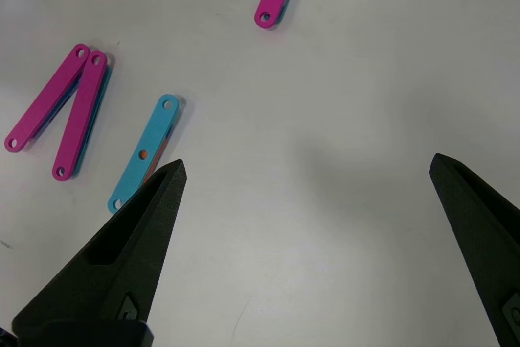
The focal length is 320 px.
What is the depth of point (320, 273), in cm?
26.1
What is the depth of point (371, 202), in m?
0.260
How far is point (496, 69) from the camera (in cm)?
25.3
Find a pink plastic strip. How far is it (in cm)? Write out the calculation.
Pixel: (93, 74)
Opposite edges: (60, 180), (100, 52)
Size in the image = √((100 - 60)² + (180 - 52)²) = 134 px
Real size ≈ 12.8 cm
Depth = focal length · real size / size in the image = 320 · 12.8 / 134 = 30.6 cm
